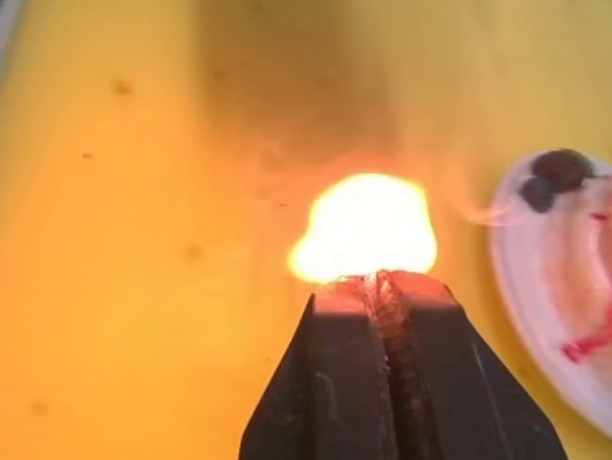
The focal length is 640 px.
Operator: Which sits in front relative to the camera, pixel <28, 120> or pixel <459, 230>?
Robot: Pixel <28, 120>.
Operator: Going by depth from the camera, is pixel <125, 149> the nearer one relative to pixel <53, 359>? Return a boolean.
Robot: False
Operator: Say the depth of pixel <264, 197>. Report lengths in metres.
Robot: 0.200 metres.
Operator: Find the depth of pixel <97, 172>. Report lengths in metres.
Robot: 0.181 metres.
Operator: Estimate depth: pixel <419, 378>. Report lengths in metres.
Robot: 0.069 metres.
